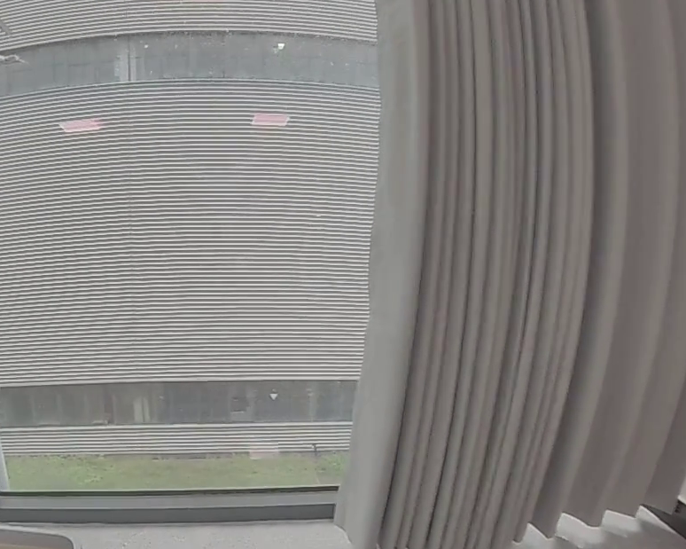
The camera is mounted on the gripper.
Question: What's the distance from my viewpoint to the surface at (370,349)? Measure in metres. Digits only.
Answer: 0.983

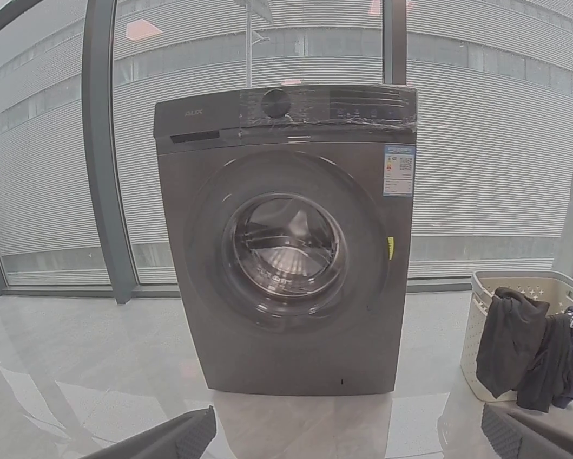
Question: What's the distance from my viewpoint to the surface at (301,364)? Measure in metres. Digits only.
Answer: 0.725

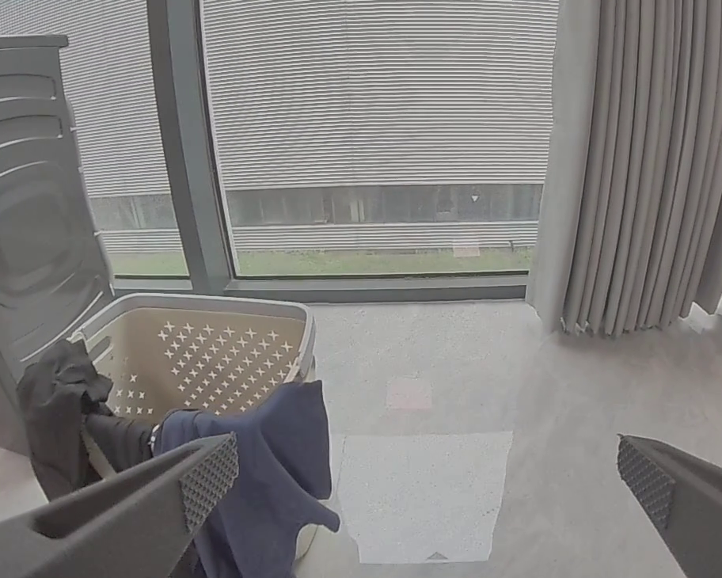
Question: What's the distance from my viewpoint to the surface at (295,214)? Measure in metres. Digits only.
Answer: 1.275

